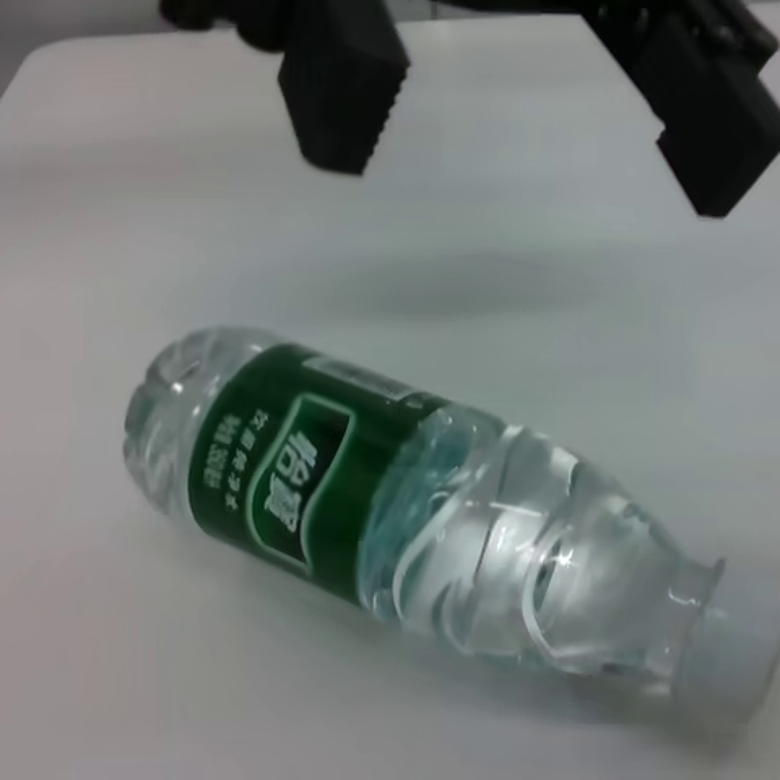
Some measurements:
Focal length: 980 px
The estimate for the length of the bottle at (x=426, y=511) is 0.180 m.
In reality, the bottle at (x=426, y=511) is 0.056 m wide.
